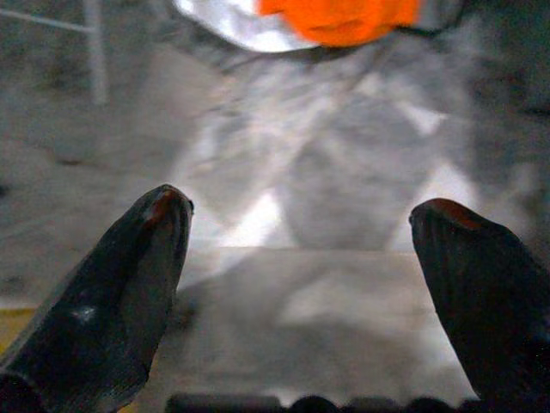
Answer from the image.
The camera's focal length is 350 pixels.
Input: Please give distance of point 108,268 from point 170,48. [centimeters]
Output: 114.5 cm
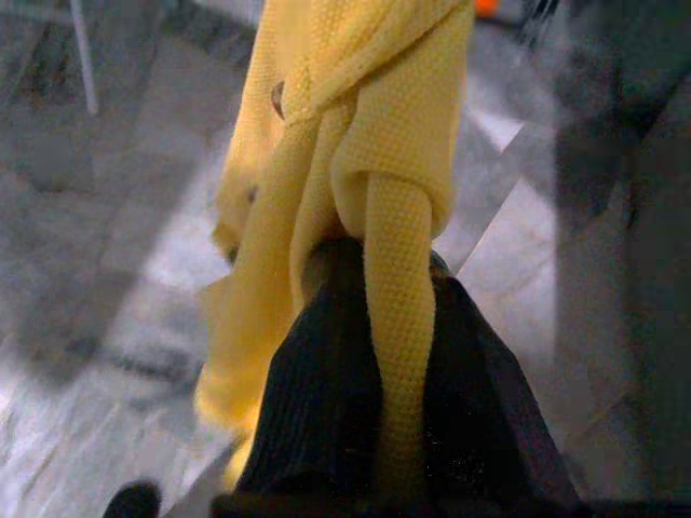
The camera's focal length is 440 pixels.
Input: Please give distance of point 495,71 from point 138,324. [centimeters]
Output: 93.3 cm
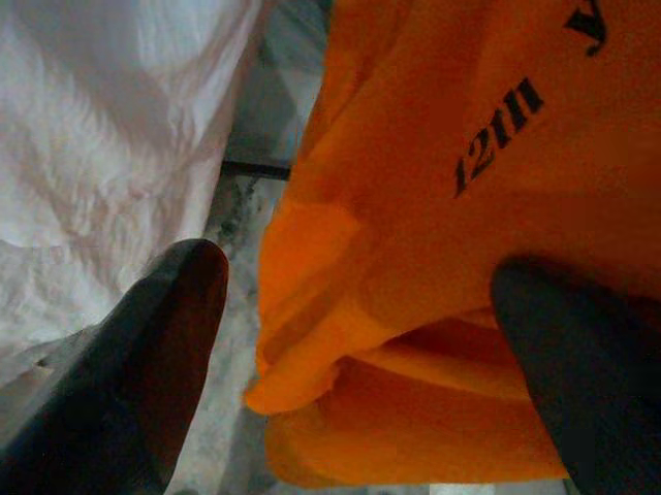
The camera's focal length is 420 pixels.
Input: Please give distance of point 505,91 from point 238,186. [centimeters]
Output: 71.2 cm
